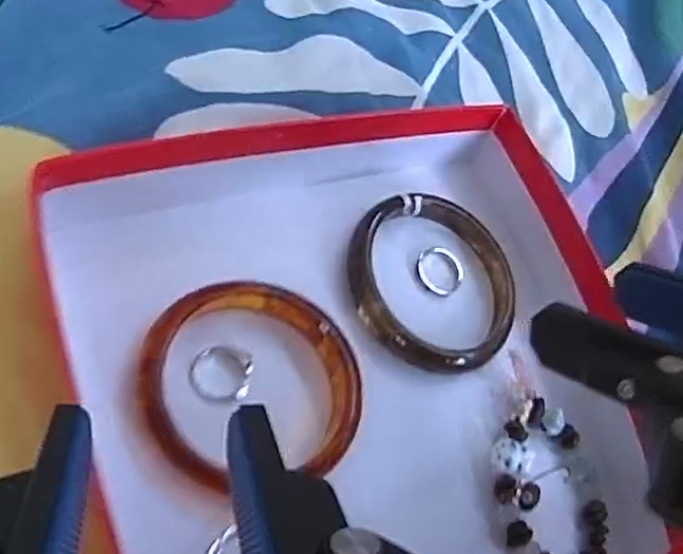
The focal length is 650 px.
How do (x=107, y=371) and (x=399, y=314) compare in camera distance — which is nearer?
(x=107, y=371)

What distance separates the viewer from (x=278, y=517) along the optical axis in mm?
90

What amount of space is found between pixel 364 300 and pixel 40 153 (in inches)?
5.13

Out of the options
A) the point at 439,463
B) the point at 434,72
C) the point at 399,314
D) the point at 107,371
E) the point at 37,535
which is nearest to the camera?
the point at 37,535

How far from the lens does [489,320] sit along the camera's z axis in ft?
0.86

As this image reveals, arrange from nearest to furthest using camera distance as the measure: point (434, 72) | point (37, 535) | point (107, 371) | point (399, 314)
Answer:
point (37, 535) < point (107, 371) < point (399, 314) < point (434, 72)

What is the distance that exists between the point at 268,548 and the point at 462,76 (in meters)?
0.29

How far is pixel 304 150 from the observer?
9.43 inches

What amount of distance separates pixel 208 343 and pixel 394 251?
8.7cm

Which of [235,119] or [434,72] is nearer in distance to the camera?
[235,119]

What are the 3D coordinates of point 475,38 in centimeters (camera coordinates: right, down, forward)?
(8.0, -12.8, 33.9)

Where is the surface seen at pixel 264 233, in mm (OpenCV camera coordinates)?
(-29, -16, 241)

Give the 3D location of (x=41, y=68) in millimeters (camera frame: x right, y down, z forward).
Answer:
(-121, -88, 239)

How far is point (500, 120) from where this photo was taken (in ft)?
0.92

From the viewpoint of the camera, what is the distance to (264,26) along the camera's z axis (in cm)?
28.9

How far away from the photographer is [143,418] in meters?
0.20

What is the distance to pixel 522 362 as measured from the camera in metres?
0.26

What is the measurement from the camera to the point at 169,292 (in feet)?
0.71

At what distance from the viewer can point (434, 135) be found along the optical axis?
0.883 ft

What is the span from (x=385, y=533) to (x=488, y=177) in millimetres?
160

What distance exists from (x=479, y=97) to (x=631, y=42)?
158 millimetres

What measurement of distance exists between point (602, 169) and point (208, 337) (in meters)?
0.23

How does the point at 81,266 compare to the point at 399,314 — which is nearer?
the point at 81,266
